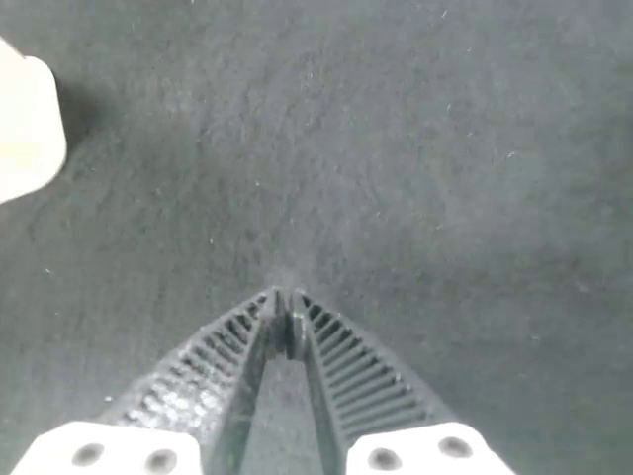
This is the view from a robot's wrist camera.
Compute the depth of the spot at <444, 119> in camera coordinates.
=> 6.9 in
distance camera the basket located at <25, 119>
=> 8.1 in
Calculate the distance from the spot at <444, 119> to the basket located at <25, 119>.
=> 7.3 in
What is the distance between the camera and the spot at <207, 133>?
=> 7.6 in
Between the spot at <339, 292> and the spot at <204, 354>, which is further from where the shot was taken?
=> The spot at <339, 292>
